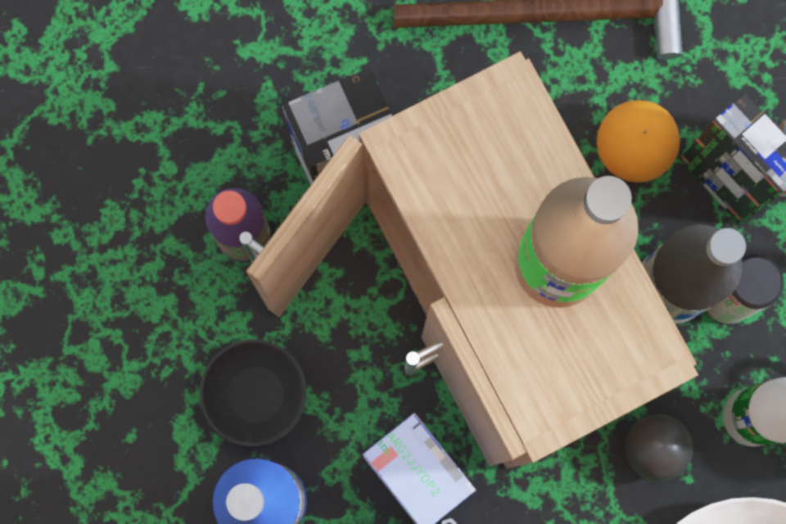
depth of the can located at (751, 291)
Answer in m. No need to be exact. Format: JSON
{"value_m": 1.5}
Tell me how far into the scene the bottle located at (696, 269) sits, measured from the camera. Answer in m. No need to be exact. Format: JSON
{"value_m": 1.4}
what is distance of the surface at (755, 283) to the camera
Answer in m. No need to be exact. Format: JSON
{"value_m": 1.5}
Check: the surface at (111, 184) nearer than 3.4 metres to camera? Format: JSON
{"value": true}
Report the depth value at the surface at (437, 293). Answer in m. No need to be exact. Format: JSON
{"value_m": 1.6}
Does the box located at (740, 159) fall at a range of less than 2 metres from the camera? Format: JSON
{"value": true}
Estimate the true distance between the box located at (740, 159) and the surface at (381, 290). Answer in m. No need to be exact. Format: JSON
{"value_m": 0.4}
need distance the surface at (111, 184) to the can located at (751, 291)
Answer in m. No need to be exact. Format: JSON
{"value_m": 0.7}
